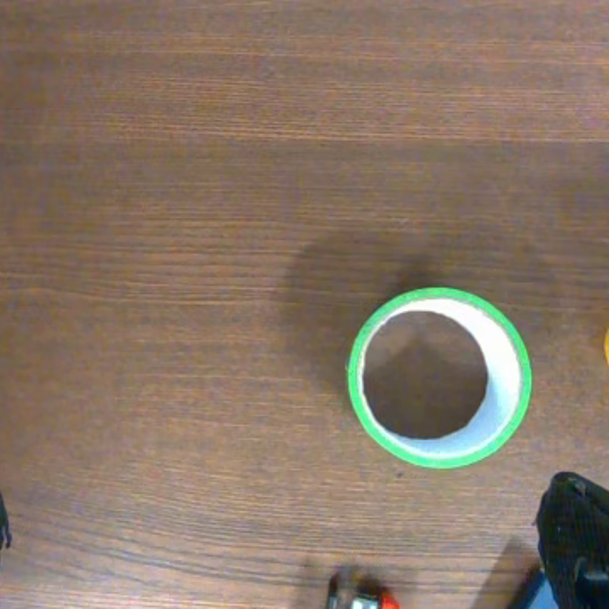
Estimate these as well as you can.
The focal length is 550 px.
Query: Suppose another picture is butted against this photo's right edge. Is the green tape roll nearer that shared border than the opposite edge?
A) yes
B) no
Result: A
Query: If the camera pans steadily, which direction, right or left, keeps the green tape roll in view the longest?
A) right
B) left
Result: A
